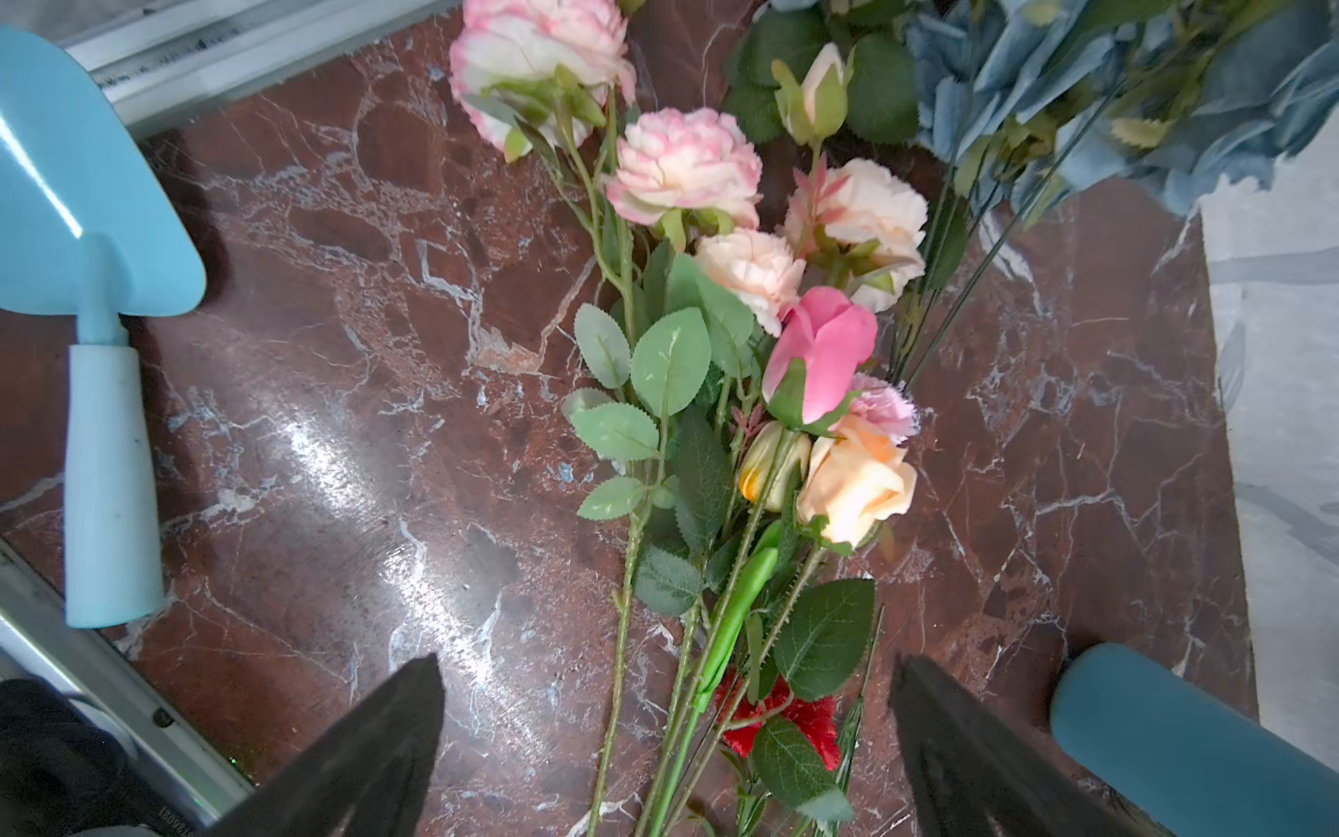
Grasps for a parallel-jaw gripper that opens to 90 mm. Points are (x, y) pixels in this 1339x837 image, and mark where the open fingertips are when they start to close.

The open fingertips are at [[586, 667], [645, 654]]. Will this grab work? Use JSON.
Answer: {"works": true}

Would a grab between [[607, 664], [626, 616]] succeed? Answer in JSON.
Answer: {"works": false, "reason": "too_narrow"}

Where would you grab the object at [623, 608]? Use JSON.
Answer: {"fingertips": [[593, 643], [638, 638]]}

